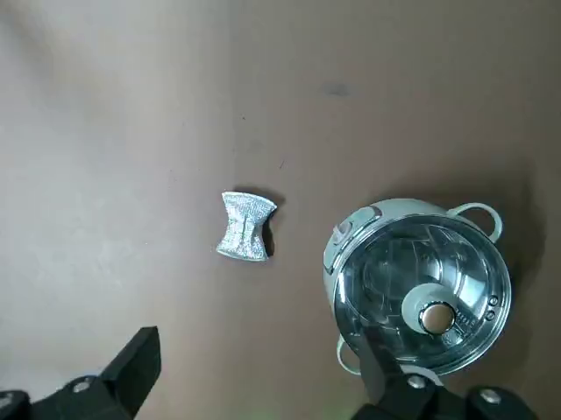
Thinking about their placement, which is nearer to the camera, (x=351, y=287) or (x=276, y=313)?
(x=351, y=287)

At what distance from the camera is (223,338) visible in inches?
25.19

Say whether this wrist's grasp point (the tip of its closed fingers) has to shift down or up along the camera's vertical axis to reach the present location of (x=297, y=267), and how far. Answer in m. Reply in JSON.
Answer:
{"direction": "down", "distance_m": 0.045}

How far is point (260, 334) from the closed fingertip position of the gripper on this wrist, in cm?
51.1

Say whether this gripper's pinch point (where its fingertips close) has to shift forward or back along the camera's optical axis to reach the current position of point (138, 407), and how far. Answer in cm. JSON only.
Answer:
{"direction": "back", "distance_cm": 4.0}

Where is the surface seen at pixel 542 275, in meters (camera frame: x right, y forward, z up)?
(0.454, 0.586, -0.111)

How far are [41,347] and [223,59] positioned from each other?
2.138 ft

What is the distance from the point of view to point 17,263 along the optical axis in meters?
0.64

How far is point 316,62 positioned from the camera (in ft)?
1.79

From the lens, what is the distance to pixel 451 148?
55.8 cm

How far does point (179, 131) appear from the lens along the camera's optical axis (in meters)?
0.58

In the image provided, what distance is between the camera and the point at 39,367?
0.67 meters

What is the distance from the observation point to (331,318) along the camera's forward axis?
2.036ft

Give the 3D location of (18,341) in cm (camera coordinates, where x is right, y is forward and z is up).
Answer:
(-51.8, 66.5, -25.8)

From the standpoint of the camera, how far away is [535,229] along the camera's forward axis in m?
0.57

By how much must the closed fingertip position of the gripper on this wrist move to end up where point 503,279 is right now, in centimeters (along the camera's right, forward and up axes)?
(30.4, 29.2, -3.6)

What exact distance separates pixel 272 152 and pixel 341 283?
245 mm

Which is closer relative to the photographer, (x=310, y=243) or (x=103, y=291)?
(x=310, y=243)

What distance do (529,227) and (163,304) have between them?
662 millimetres

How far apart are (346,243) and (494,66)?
373 mm

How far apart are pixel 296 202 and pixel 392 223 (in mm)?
185

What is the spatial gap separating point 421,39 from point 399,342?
1.562 feet

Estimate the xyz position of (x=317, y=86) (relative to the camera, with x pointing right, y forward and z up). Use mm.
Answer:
(59, 553, 205)

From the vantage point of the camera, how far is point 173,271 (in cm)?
62.2
